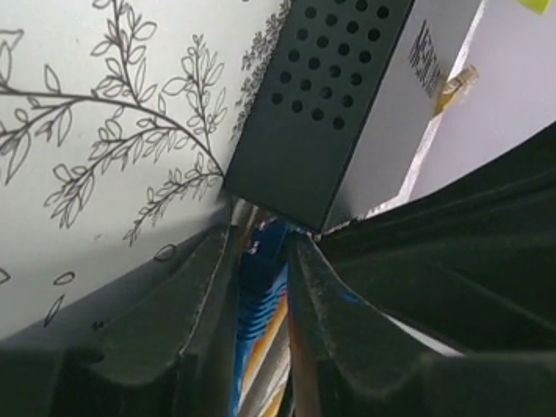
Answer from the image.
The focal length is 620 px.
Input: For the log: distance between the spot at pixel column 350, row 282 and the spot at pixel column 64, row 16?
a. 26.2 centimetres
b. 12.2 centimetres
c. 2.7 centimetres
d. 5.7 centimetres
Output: b.
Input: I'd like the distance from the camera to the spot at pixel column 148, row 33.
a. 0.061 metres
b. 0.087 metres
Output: b.
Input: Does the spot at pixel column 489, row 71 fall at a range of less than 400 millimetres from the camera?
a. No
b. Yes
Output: a.
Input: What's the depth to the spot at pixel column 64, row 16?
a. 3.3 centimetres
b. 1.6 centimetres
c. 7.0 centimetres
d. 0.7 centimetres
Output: c.
